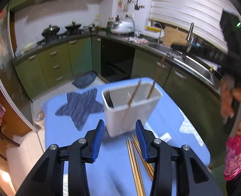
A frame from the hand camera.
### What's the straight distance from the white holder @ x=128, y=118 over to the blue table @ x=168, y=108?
Approximately 259 mm.

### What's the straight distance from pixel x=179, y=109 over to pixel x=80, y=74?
Approximately 1655 mm.

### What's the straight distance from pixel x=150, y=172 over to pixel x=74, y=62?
Approximately 1643 mm.

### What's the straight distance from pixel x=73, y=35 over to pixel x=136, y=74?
Approximately 1141 mm.

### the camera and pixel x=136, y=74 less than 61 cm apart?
No

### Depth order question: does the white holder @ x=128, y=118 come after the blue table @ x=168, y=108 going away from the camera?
No

